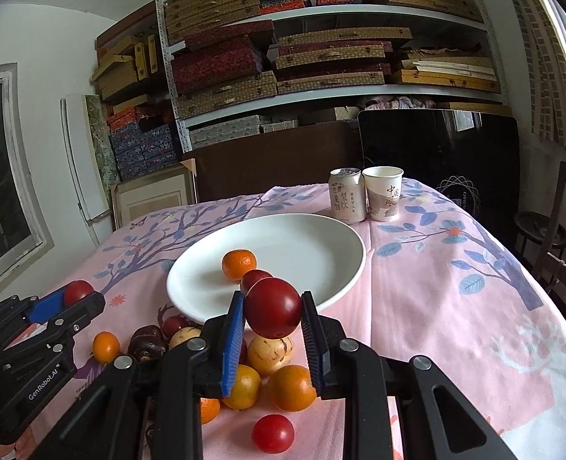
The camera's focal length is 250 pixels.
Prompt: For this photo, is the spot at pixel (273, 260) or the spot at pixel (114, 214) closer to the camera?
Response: the spot at pixel (273, 260)

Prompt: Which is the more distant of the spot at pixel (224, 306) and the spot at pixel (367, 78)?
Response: the spot at pixel (367, 78)

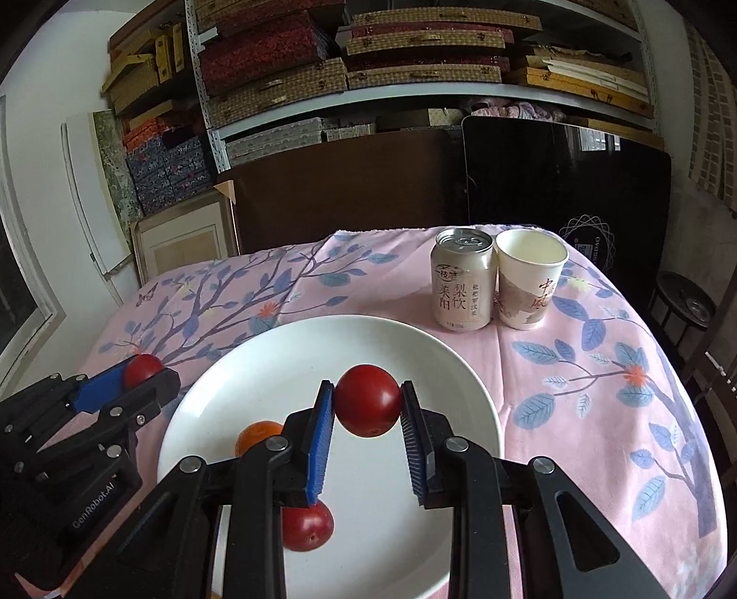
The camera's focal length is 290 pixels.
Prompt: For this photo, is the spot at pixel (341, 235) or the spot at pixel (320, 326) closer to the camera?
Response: the spot at pixel (320, 326)

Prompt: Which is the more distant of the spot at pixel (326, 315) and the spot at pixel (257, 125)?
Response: the spot at pixel (257, 125)

